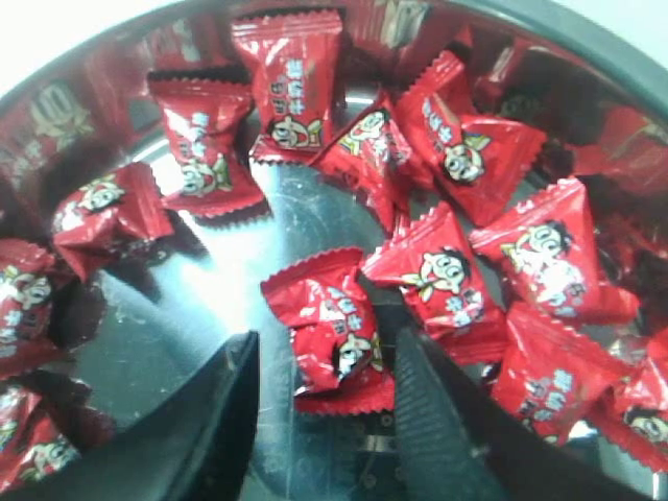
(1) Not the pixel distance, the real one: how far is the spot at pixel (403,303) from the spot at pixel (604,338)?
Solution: Approx. 50 mm
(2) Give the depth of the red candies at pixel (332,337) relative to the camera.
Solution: Approx. 129 mm
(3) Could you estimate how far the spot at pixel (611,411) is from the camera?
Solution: Approx. 122 mm
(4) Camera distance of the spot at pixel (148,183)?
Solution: Approx. 151 mm
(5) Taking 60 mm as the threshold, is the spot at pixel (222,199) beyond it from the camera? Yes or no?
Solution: Yes
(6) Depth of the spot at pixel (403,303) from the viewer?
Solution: Approx. 143 mm
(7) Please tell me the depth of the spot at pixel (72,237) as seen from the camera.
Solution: Approx. 135 mm
